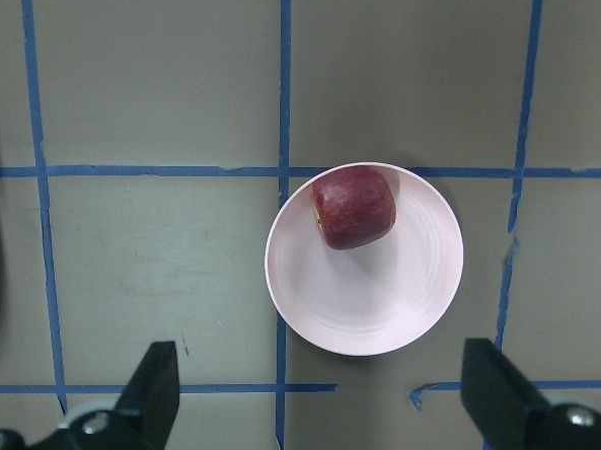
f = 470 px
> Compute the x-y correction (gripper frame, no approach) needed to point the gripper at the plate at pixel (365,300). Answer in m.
The gripper should go 0.066 m right and 0.098 m down.
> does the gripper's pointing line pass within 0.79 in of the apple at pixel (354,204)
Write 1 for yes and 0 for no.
0
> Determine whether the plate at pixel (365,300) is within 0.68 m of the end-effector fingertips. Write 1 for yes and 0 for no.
1
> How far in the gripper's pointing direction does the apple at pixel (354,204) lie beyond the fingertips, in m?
0.253 m in the pointing direction.
